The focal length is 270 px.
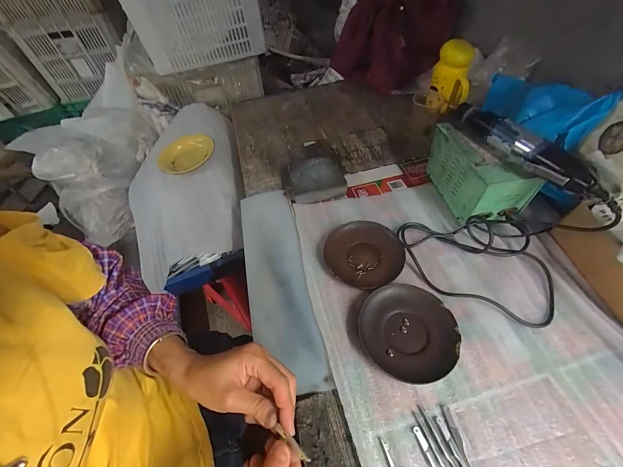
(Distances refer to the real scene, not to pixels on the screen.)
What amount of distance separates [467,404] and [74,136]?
4.086 ft

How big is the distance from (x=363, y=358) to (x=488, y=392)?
0.138 m

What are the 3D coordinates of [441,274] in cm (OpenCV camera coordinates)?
(19.1, 6.0, 39.1)

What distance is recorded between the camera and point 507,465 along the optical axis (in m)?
0.258

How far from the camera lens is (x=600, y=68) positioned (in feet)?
1.542

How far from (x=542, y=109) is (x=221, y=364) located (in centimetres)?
56.4

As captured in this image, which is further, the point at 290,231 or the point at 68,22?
the point at 68,22

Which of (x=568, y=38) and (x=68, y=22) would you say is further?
(x=68, y=22)

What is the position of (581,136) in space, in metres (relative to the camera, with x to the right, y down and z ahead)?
(0.382, -0.138, 0.378)

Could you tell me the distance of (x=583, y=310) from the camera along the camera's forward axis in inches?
13.44

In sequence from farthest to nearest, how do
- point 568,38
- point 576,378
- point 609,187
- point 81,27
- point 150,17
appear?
1. point 81,27
2. point 150,17
3. point 568,38
4. point 609,187
5. point 576,378

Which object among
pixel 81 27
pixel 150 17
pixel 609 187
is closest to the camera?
pixel 609 187

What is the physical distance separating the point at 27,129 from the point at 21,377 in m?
1.786

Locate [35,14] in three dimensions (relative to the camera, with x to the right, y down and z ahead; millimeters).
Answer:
(-1164, -923, 1127)

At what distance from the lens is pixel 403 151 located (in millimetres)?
647

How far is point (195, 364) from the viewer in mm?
272

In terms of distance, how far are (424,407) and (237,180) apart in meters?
0.498

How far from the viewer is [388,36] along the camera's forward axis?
86.9cm

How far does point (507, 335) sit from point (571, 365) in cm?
6.6

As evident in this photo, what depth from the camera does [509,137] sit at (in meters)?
0.368

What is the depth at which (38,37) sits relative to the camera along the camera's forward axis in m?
1.176

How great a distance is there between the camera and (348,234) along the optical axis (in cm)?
42.8

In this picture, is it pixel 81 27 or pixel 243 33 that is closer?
pixel 243 33
